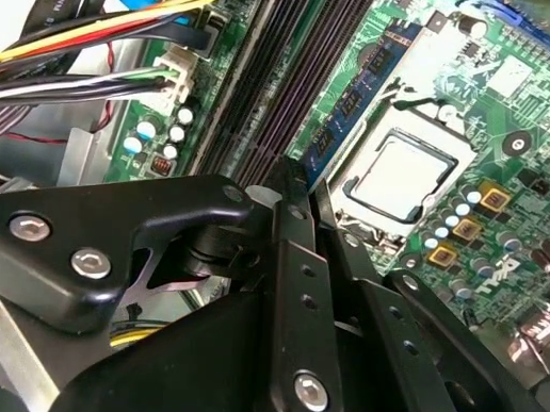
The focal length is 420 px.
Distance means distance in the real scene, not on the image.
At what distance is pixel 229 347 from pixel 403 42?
11.3 centimetres

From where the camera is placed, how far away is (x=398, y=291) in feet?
0.391

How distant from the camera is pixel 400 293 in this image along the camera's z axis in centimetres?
11.8

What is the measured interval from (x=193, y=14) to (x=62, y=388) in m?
0.121

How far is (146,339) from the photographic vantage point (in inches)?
2.74

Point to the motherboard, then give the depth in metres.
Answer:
(520, 93), 0.174 metres

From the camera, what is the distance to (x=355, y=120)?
0.487ft

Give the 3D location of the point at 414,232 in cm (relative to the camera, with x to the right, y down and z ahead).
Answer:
(6.8, 1.3, 20.9)

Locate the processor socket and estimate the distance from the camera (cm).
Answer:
(404, 178), 18.9 cm

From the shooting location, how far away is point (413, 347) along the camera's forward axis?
3.41 inches

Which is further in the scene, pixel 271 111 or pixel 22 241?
pixel 271 111

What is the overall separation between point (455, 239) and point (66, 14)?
189mm

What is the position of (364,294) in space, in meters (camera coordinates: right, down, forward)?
(0.021, 0.021, 0.100)

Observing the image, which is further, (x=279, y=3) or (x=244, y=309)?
(x=279, y=3)

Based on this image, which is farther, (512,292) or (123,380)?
(512,292)

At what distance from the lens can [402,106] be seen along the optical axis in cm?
17.5

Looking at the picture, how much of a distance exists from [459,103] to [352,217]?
2.65 inches

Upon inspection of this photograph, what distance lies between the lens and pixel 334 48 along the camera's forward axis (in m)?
0.163

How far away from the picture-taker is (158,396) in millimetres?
60
